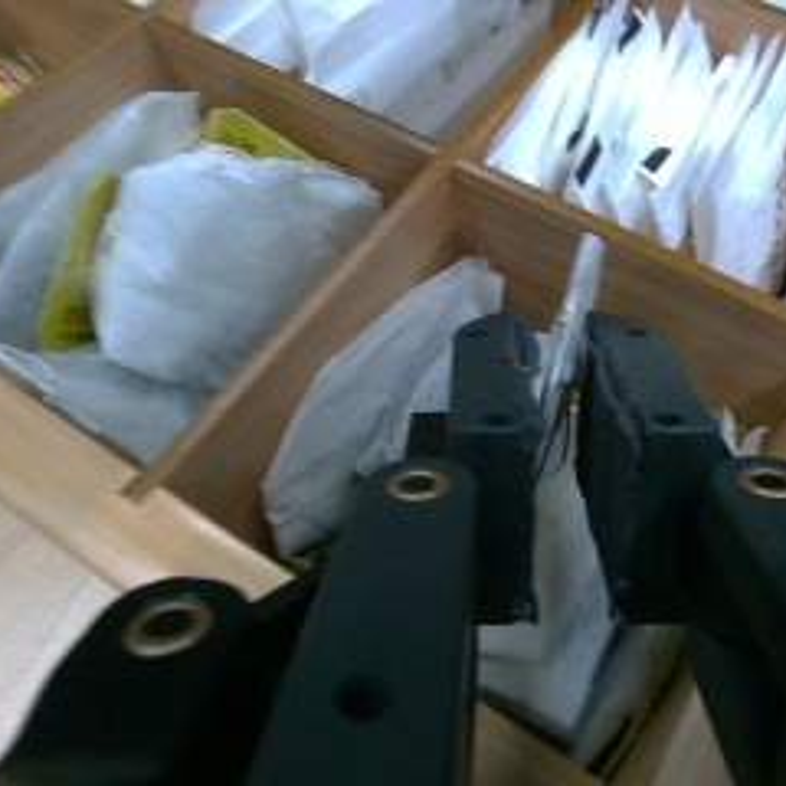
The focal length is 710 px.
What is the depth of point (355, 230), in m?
0.126
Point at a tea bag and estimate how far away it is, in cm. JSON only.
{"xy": [234, 227], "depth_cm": 11.7}
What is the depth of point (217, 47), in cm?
12.9
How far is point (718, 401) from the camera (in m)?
0.119
